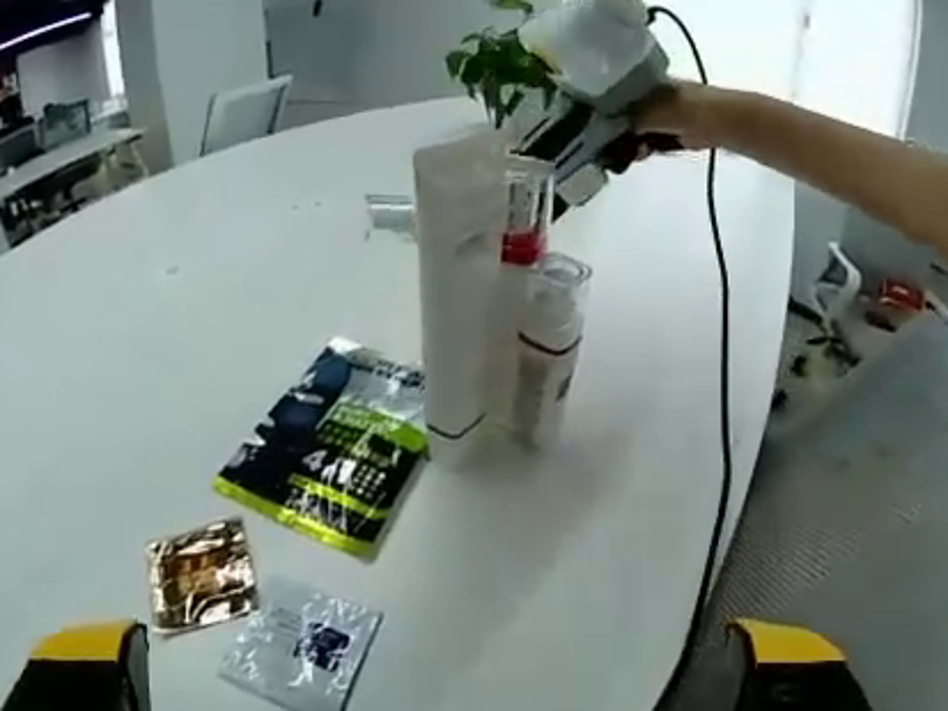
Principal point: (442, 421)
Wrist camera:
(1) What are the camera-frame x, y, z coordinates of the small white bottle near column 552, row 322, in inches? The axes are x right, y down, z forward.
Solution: (2.3, -1.8, 9.4)
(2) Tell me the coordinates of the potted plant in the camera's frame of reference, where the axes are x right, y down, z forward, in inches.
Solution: (4.4, -29.0, 32.8)
